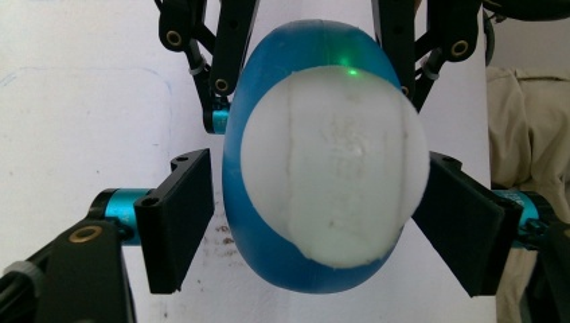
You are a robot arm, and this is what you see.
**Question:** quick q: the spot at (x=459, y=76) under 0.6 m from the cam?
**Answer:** Yes.

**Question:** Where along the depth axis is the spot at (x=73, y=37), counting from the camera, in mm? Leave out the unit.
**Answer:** 287

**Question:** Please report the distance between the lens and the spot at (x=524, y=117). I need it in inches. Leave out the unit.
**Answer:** 14.5

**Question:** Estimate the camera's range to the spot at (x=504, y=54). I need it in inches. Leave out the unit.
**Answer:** 32.0

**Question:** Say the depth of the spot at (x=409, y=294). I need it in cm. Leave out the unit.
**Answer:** 25.9

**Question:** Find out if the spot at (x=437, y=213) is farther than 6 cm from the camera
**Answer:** Yes.

